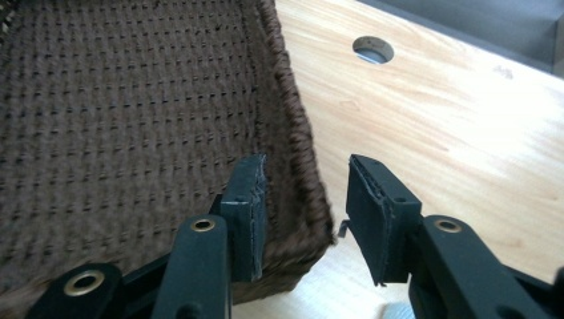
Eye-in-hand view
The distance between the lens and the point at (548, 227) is 24 centimeters.
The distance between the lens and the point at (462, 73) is 33 centimeters.
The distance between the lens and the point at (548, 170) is 27 centimeters.
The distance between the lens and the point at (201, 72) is 29 centimeters.
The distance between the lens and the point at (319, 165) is 25 centimeters.
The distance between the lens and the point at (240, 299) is 18 centimeters.
